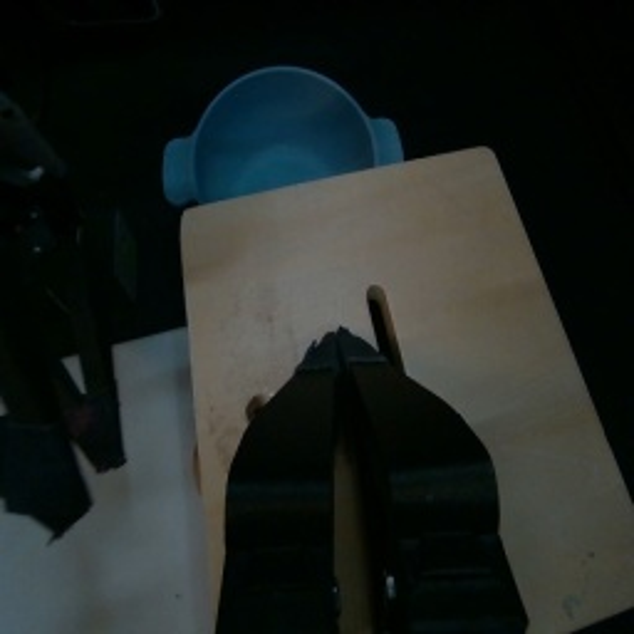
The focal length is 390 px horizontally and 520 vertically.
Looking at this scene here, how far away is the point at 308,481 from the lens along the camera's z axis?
0.239 feet

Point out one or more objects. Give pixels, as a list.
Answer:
- wooden box (486,323)

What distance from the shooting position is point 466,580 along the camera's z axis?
6.8cm

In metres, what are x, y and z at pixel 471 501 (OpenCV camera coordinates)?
(0.029, 0.026, 0.072)

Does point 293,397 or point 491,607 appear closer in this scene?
point 491,607

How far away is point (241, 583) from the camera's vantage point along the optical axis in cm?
6.8

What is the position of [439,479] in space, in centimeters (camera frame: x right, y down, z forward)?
(2.3, 2.3, 7.2)

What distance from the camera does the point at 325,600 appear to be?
0.066m

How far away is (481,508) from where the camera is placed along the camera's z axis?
7.2cm

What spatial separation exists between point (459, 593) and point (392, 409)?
0.032 meters

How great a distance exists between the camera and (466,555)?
7.0cm

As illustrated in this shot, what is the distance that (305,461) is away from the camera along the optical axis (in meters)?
0.076

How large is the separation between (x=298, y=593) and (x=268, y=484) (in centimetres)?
1.5

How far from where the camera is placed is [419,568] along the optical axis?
2.72 inches
